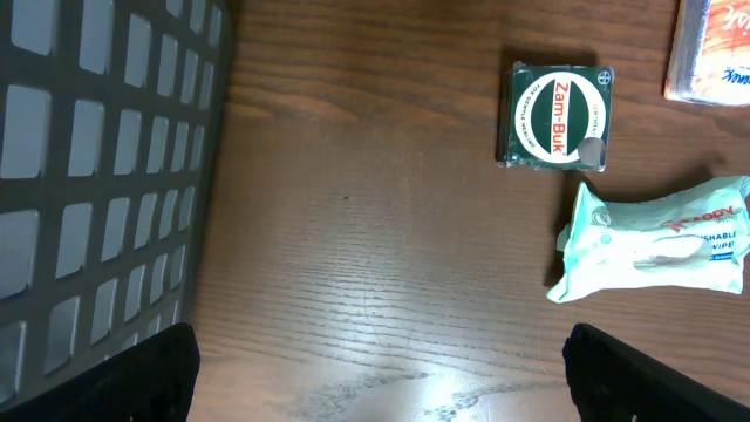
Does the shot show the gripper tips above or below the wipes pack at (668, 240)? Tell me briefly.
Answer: The gripper tips appear below the wipes pack at (668, 240) in the shot.
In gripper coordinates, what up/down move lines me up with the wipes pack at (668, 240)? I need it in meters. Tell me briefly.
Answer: Move 0.042 m down.
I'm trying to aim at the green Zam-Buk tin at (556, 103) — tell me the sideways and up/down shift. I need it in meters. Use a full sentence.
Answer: The offset is 0.110 m to the right and 0.030 m up.
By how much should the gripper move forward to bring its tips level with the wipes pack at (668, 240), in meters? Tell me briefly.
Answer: About 0.123 m along the axis.
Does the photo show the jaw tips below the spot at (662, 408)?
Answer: No.
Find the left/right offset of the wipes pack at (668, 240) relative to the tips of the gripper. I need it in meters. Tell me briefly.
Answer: Approximately 0.174 m to the right.
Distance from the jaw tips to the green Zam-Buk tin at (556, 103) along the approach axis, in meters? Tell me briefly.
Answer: Roughly 0.166 m ahead of the tips.
